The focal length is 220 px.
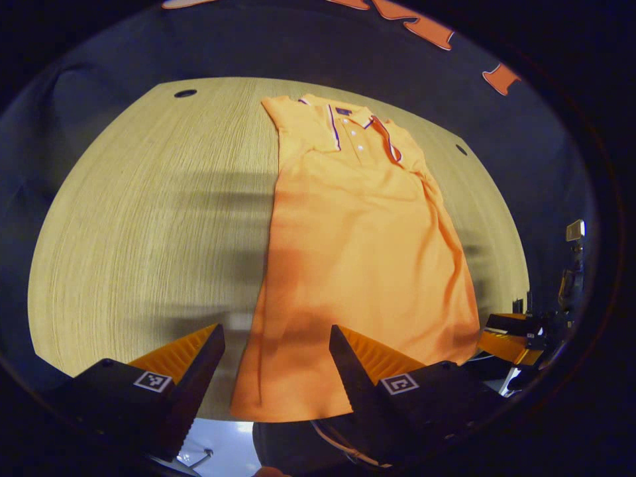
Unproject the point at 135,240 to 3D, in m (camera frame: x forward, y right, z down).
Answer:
(0.162, -0.189, 0.001)

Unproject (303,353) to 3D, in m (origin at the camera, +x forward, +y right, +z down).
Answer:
(0.168, -0.008, 0.119)

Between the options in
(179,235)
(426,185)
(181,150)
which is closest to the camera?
(179,235)

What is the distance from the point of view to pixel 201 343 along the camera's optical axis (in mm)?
103

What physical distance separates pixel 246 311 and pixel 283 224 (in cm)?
10.6

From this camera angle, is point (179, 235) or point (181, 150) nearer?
point (179, 235)

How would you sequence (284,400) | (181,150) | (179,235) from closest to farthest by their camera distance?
(284,400), (179,235), (181,150)

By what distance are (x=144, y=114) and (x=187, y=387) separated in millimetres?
505

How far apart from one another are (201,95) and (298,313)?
0.526 metres

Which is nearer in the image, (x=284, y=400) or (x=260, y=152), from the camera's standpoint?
(x=284, y=400)

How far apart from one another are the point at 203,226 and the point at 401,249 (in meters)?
0.234

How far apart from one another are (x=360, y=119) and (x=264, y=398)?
53.5 centimetres

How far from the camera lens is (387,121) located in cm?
43.0

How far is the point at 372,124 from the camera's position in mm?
398

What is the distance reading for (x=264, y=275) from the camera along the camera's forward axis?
19.4 cm

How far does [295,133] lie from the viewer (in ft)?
0.977

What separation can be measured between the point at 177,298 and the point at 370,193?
0.275m

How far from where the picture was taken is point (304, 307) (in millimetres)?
187

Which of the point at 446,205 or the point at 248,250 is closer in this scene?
the point at 248,250

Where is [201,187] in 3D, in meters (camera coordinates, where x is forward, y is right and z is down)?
(0.214, -0.133, -0.070)

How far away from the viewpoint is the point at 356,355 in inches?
4.16

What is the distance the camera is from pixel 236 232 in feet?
0.670

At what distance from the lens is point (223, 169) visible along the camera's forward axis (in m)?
0.235
